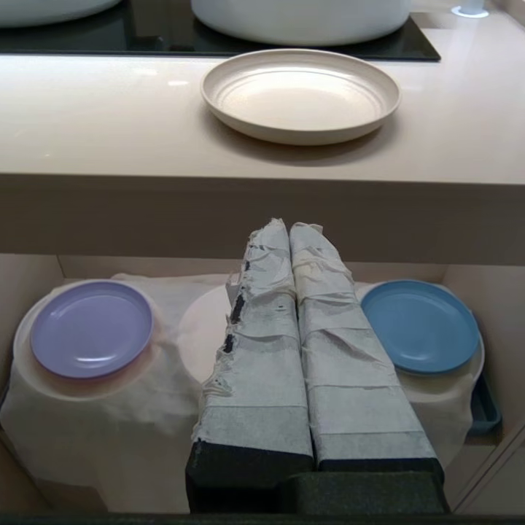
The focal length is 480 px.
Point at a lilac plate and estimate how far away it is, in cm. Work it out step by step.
Position in the image: (91, 329)
Edges: (29, 335), (154, 324)
Size in the image = √((154 − 29)² + (335 − 324)²) = 125 px
Real size ≈ 20.3 cm
Depth = focal length × real size ÷ size in the image = 480 × 20.3 ÷ 125 = 78.0 cm
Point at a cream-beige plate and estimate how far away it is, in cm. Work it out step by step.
Position in the image: (300, 93)
Edges: (203, 97), (399, 97)
Size in the image = 399 − 203 = 196 px
Real size ≈ 19.7 cm
Depth = focal length × real size ÷ size in the image = 480 × 19.7 ÷ 196 = 48.2 cm
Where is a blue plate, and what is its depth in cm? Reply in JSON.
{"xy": [419, 325], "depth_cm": 82.2}
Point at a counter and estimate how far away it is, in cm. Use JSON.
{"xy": [0, 123], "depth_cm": 47.2}
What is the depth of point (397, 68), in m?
0.586
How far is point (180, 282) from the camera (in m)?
0.914
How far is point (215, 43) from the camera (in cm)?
63.5
